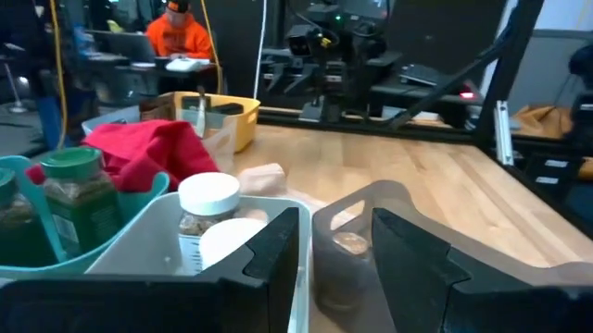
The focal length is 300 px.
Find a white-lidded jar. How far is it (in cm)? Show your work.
Position in the image: (208, 190)
Edge pixels: (180, 203), (238, 203)
Size in pixels = 238 - 180 = 58 px
True size ~ 4.2 cm
Distance = focal length * true size / size in pixels = 300 * 4.2 / 58 = 21.7 cm
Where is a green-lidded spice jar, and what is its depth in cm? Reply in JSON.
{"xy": [81, 192], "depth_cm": 26.6}
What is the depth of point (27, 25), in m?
1.945
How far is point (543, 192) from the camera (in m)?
0.528
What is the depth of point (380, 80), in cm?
112.4
